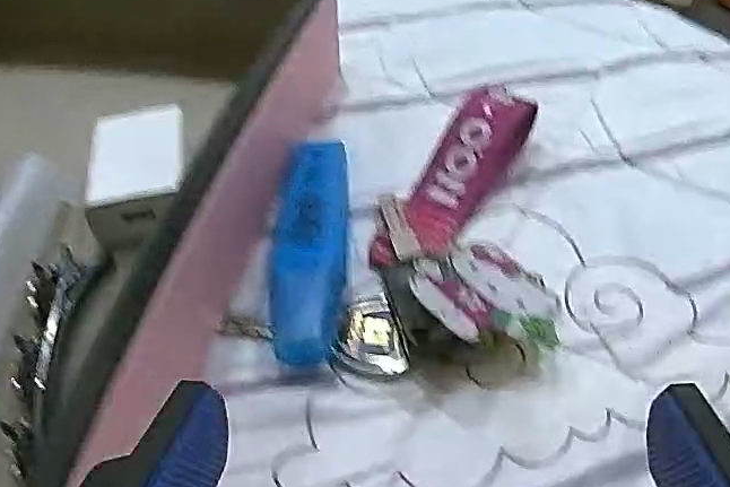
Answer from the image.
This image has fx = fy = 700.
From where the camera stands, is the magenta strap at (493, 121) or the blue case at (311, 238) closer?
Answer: blue case
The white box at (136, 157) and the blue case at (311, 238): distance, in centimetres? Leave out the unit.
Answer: 7.6
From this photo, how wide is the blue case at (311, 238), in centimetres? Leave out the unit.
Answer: 2.5
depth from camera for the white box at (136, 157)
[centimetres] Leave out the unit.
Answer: 24.3
